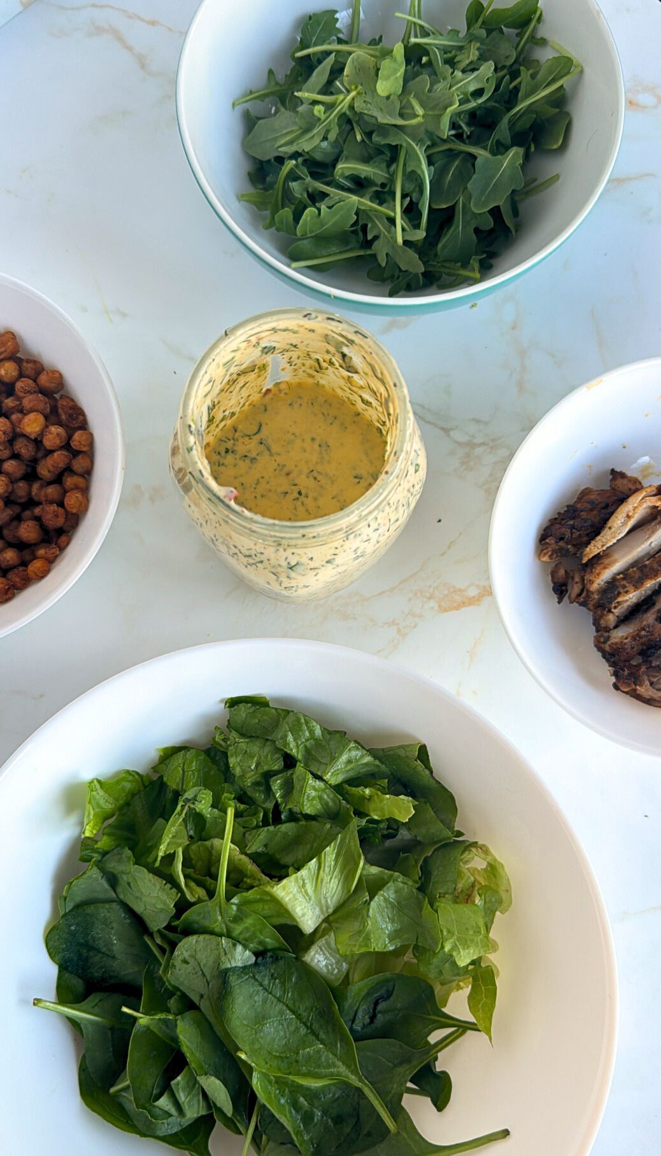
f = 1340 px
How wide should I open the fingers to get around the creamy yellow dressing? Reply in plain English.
The creamy yellow dressing is roughly 2.7 inches across.
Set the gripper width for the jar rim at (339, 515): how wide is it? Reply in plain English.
The jar rim at (339, 515) has a width of 3.1 inches.
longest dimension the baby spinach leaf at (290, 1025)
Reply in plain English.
The longest measurement of the baby spinach leaf at (290, 1025) is around 3.0 inches.
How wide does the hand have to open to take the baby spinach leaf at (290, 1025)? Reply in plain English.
The breadth of the baby spinach leaf at (290, 1025) is about 1.4 inches.
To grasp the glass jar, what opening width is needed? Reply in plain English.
The estimated width of the glass jar is 3.6 inches.
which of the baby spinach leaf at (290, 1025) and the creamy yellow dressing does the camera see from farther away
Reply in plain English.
Seen from the camera, of the baby spinach leaf at (290, 1025) and the creamy yellow dressing the further one is the creamy yellow dressing.
